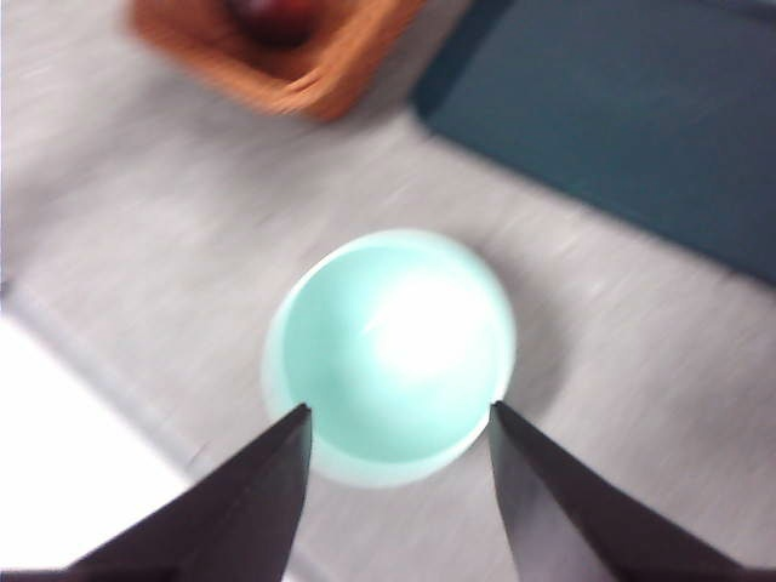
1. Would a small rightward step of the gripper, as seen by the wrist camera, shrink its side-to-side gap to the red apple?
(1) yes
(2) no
2
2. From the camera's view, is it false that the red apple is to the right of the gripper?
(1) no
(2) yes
2
